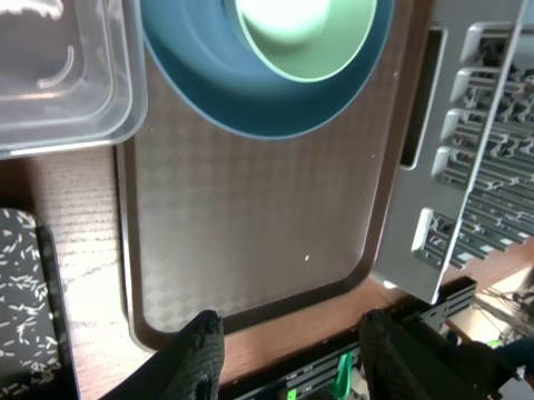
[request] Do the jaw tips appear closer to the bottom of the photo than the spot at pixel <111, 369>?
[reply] Nope.
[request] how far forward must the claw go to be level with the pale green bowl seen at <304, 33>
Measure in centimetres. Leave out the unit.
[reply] 26.1
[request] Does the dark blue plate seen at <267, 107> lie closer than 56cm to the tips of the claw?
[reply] Yep.
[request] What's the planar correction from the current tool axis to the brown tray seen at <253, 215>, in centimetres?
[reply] 3.4 to the left / 9.4 down
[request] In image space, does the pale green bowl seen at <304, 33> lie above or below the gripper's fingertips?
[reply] Above.
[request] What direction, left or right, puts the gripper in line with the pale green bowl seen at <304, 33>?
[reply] right
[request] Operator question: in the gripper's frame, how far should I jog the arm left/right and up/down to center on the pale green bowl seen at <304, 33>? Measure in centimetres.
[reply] 1.3 to the right / 6.5 up
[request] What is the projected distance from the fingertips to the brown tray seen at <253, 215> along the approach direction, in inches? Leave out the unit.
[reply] 9.3
